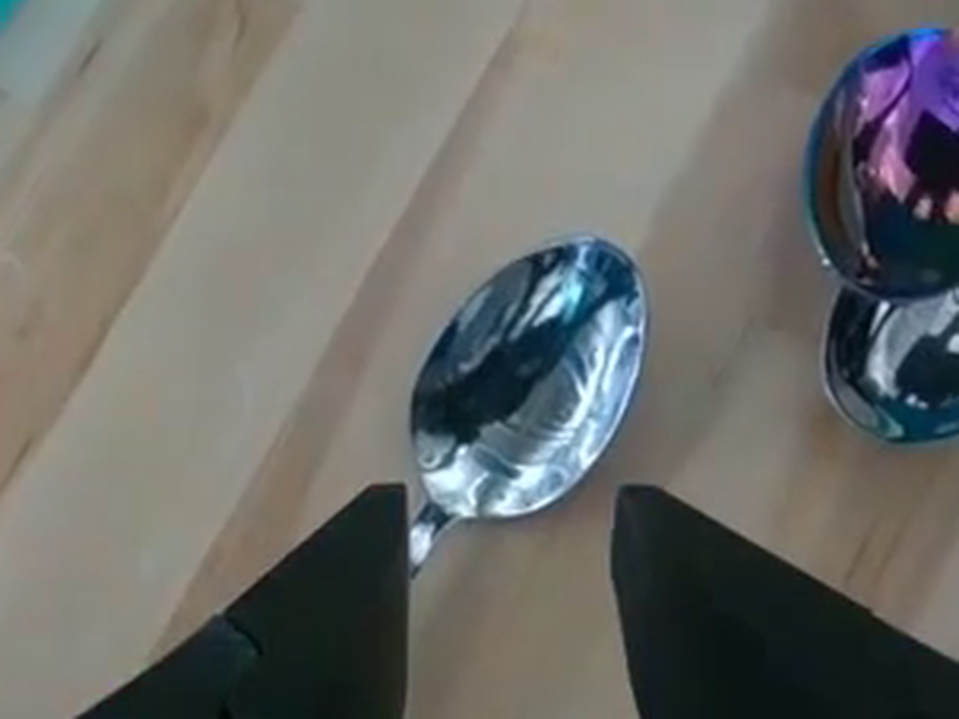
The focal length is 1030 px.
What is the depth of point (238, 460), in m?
0.22
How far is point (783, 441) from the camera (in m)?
0.20
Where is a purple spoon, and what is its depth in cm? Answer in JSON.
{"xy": [928, 156], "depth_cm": 17.9}
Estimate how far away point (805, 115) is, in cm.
21.2
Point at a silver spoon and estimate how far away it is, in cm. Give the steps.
Pixel: (530, 381)
Opposite edges: (434, 346), (591, 464)
Size in pixels = √((591 − 434)² + (464 − 346)²) = 196 px
Real size ≈ 3.8 cm
Distance from the camera = focal length × real size ÷ size in pixels = 1030 × 3.8 ÷ 196 = 20.0 cm
